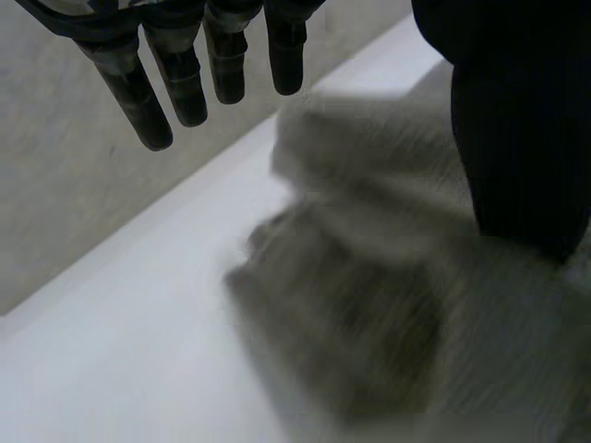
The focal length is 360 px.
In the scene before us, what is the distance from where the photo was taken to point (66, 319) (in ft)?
1.134

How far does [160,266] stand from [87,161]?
31.8 cm

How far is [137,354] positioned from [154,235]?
0.225 metres

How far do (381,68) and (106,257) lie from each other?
43.0cm

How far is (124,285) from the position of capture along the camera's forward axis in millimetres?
337

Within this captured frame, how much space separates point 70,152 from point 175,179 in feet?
0.502

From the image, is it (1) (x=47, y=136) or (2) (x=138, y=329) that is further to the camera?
(1) (x=47, y=136)

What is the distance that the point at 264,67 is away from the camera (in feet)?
2.011

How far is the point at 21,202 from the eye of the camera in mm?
519

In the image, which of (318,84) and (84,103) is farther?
(318,84)

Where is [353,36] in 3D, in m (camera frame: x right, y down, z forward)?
(0.105, -0.347, 0.664)

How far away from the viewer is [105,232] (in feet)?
1.878

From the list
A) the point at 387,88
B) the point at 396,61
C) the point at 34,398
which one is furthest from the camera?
the point at 396,61

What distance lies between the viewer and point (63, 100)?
0.511 m

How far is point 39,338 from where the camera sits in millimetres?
350

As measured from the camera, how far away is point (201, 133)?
0.598 metres

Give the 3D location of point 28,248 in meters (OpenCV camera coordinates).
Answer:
(-0.399, 0.036, 0.535)

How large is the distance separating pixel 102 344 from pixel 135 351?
0.169 ft

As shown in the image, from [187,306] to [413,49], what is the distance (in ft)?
1.340

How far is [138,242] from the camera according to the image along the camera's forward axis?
1.444 ft

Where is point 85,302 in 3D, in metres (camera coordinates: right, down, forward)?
(-0.212, 0.078, 0.361)

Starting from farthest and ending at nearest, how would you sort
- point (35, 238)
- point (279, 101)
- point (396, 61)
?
point (279, 101), point (35, 238), point (396, 61)

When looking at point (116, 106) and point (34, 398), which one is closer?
point (34, 398)
